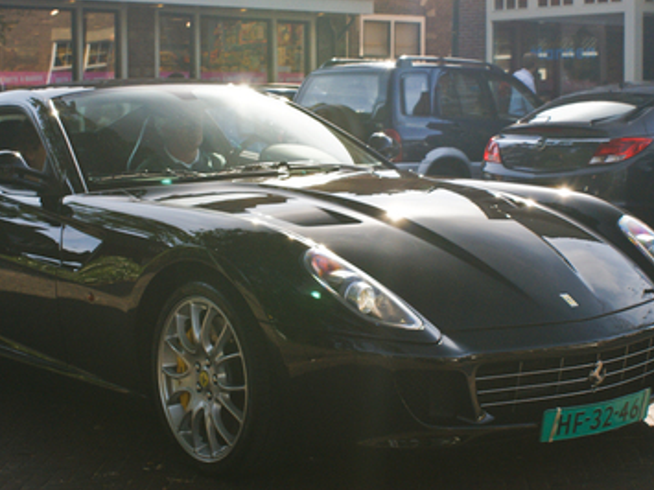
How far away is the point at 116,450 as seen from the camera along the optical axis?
15.5 feet

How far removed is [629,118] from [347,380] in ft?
24.1

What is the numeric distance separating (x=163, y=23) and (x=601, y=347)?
73.7 feet

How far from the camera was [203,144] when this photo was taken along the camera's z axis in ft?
17.3

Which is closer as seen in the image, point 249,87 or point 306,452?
point 306,452

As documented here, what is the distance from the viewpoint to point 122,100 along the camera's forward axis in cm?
536

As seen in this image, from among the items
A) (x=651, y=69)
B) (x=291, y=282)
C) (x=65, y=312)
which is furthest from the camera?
(x=651, y=69)

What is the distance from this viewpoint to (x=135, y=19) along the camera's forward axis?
2502 centimetres

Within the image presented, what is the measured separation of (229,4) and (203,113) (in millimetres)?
19858

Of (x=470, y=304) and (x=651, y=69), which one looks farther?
(x=651, y=69)

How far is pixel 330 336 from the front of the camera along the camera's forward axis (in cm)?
377

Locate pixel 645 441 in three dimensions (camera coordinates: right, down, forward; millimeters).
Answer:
(1230, 756, 4745)

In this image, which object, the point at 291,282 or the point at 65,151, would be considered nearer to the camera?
the point at 291,282

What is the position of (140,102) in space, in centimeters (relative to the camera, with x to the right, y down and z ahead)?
(-83, -64, 536)

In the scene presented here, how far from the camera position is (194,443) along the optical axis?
427 centimetres

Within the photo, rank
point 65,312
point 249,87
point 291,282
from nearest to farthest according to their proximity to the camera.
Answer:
point 291,282
point 65,312
point 249,87

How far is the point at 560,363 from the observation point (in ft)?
12.9

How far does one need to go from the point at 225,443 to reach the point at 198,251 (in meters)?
0.66

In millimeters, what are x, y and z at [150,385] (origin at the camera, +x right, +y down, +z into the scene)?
(-642, 511, 4410)

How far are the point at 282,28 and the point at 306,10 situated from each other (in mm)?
1437

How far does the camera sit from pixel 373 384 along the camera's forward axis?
373cm

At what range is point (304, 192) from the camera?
4.76m

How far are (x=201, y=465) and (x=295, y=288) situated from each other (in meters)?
0.79
